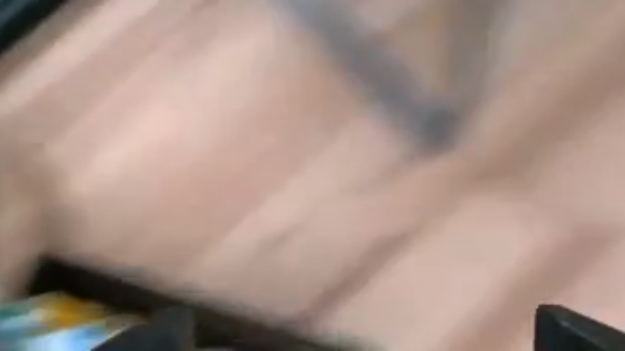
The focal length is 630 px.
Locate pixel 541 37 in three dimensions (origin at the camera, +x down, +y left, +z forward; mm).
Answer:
(-72, -120, 335)

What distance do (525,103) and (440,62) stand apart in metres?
0.05

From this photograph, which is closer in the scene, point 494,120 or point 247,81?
point 494,120

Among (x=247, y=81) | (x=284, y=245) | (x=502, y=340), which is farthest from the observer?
(x=247, y=81)

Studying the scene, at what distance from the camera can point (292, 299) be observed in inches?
11.98

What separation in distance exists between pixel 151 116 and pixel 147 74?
0.089ft

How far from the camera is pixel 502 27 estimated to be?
0.34 meters

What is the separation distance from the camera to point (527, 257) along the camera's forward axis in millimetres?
295

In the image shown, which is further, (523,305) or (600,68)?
(600,68)

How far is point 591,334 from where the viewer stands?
88 millimetres

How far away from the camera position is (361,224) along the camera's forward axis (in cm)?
31.3

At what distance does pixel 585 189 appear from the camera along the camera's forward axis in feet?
0.99

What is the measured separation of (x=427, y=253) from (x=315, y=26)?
0.14 meters

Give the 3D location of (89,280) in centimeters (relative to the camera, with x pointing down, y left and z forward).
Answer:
(4.8, 10.2, 28.3)

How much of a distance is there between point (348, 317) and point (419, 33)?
158mm

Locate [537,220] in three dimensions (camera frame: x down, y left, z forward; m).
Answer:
(0.022, -0.109, 0.301)

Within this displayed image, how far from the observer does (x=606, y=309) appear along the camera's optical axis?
282mm

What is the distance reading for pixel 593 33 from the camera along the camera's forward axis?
1.088 ft

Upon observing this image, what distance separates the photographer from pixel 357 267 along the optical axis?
0.31 m

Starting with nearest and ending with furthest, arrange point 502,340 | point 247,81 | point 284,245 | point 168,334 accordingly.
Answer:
point 168,334, point 502,340, point 284,245, point 247,81

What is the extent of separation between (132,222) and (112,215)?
0.040 feet

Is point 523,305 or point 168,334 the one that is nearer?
point 168,334
